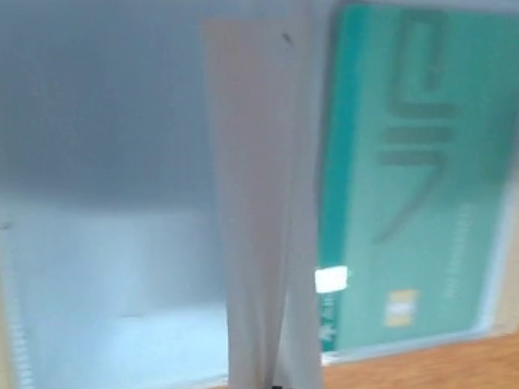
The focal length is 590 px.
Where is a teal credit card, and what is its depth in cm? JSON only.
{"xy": [433, 89], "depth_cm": 14.0}
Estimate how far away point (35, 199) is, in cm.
12.7
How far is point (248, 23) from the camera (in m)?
0.127
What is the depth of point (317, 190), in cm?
13.8
